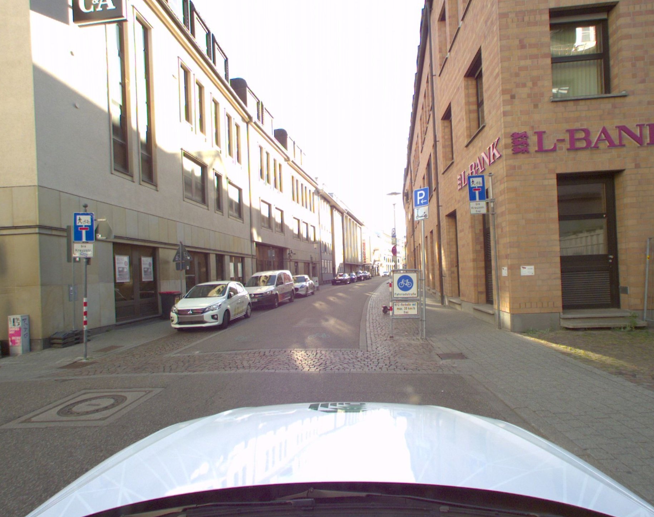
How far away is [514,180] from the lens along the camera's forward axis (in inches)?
314

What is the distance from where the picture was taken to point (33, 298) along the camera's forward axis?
858 centimetres

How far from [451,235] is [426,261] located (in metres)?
8.98

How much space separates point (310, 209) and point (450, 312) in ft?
98.6

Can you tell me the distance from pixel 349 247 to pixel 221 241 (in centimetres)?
4551

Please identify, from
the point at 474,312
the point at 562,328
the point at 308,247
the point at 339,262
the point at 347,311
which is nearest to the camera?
the point at 562,328

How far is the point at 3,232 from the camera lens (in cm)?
864

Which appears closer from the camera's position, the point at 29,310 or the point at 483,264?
the point at 29,310

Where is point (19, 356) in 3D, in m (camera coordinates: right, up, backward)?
(-7.16, -2.26, -8.14)

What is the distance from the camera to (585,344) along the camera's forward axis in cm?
629

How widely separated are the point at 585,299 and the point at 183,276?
46.3ft

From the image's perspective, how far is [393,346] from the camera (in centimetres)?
754

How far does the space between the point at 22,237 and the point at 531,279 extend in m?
12.2

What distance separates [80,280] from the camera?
9750 millimetres

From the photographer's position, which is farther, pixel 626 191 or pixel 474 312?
pixel 474 312

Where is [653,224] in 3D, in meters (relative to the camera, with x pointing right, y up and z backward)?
(7.32, 0.74, -7.68)

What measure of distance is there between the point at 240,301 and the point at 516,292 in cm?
869

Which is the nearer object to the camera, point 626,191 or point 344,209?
point 626,191

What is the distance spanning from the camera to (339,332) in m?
8.87

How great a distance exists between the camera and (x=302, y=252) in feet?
118

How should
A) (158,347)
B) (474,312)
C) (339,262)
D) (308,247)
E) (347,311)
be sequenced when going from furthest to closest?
(339,262) > (308,247) > (347,311) > (474,312) > (158,347)

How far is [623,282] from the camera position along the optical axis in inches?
311

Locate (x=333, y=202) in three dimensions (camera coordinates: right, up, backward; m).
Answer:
(1.02, 8.04, -50.99)
